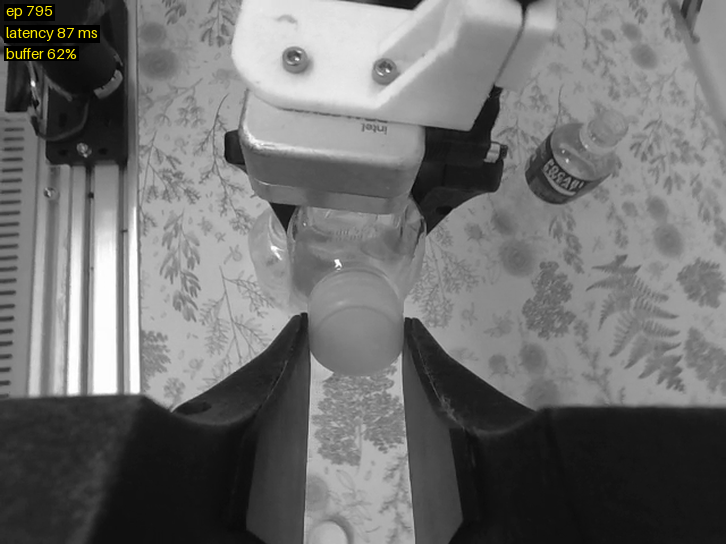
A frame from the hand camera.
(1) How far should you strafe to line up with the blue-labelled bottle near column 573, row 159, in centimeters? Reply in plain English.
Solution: Around 17.6 cm right.
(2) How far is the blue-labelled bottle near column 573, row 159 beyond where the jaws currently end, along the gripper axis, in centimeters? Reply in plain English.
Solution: 23.2 cm in the pointing direction.
